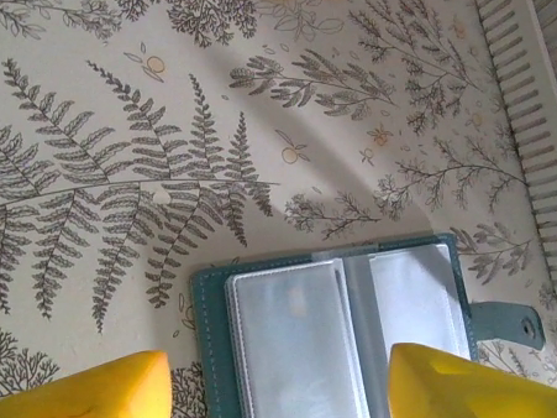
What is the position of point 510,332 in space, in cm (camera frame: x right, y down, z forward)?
(12.0, 6.3, 25.0)

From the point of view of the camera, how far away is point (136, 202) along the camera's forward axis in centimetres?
18.5

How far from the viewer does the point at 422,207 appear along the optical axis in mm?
273

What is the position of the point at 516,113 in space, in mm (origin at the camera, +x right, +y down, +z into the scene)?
(166, -67, 335)

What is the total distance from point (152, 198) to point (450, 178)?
0.608 feet

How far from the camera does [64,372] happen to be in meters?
0.160

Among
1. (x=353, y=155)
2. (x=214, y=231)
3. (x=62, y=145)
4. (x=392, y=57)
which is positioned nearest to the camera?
(x=62, y=145)

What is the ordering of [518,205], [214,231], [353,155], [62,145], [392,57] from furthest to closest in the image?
[518,205]
[392,57]
[353,155]
[214,231]
[62,145]

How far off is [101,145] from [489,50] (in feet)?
0.959

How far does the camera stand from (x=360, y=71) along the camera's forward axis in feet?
0.882

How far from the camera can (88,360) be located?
165 millimetres

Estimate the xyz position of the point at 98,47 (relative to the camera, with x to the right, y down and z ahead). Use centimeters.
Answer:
(-7.3, -6.5, 19.0)

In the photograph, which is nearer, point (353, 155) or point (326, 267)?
point (326, 267)

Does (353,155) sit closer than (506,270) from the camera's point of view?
Yes

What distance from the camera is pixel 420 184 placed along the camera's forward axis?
0.276 metres

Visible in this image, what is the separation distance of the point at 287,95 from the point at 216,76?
3.8cm

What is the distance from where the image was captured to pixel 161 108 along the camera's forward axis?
19.9 centimetres

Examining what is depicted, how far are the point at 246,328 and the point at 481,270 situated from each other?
0.548 feet

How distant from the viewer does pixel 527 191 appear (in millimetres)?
335

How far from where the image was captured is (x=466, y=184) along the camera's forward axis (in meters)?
0.299

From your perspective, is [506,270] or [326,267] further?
[506,270]

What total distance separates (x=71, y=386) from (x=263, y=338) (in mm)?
121

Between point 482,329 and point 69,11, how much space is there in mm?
255
